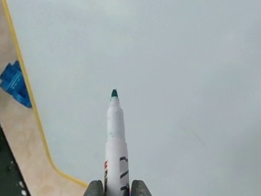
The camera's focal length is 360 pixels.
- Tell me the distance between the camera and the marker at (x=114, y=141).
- 0.151 m.
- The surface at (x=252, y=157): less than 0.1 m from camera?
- Nope.
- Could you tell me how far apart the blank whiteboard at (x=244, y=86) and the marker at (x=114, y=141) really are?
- 0.156 m.
